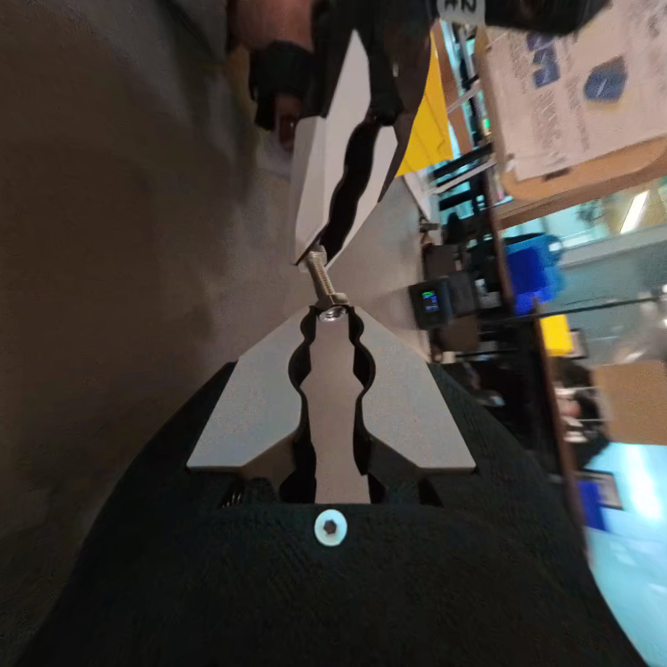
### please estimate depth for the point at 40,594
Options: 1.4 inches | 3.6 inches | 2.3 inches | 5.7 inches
3.6 inches

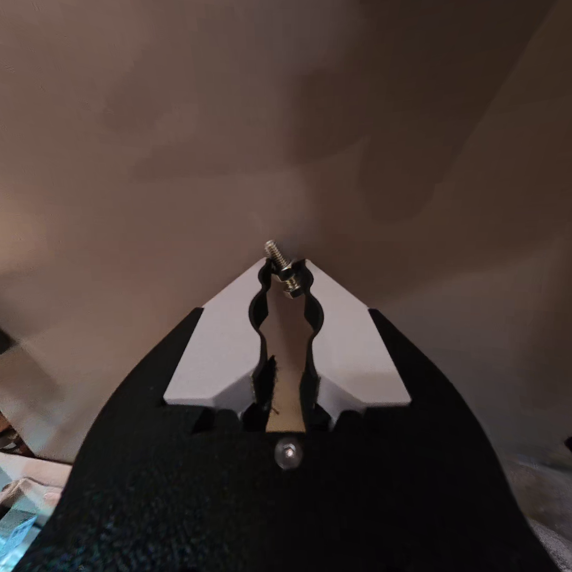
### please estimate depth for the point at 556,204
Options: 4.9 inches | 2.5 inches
4.9 inches

